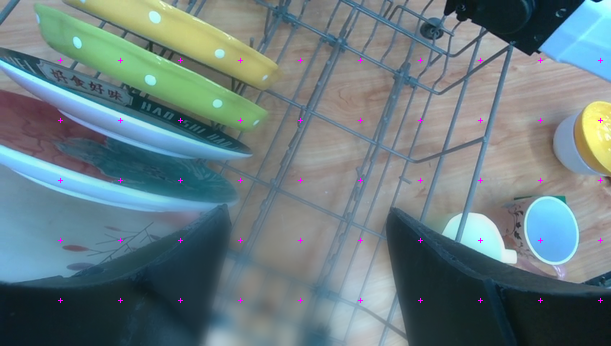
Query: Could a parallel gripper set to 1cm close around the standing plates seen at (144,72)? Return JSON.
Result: {"result": false}
